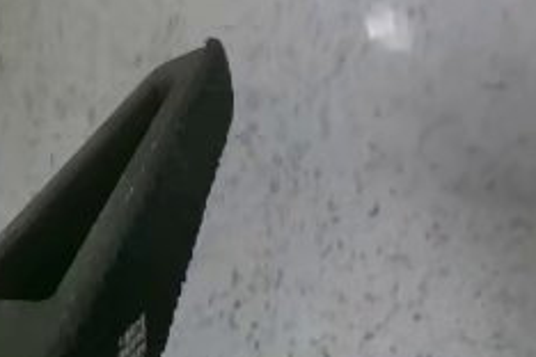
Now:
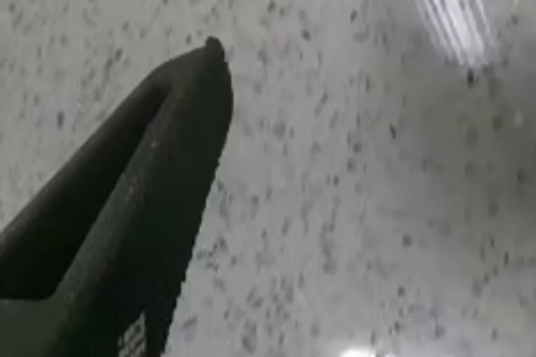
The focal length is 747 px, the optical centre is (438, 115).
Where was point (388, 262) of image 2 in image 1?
[361, 133]
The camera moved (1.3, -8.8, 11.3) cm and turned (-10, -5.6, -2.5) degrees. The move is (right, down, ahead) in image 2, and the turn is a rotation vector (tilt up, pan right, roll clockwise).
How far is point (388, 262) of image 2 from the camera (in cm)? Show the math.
Same point in image 1: (361, 133)
Lens distortion: small
With the camera's turn undone = (361, 133) rotated by (10, 5.6, 2.5) degrees = (436, 0)
Shift in y = 0 - 262 = -262 px
Pixels from centre = 0 - 115 = -115 px
Depth = (focal length * move down - pixels from centre * move ahead) / shift = (747 * (-8.8) - (-115) * 11.3) / (-262) = (-6573.6 - (-1299.5)) / (-262) = -5274.1 / (-262) = 20.1 cm
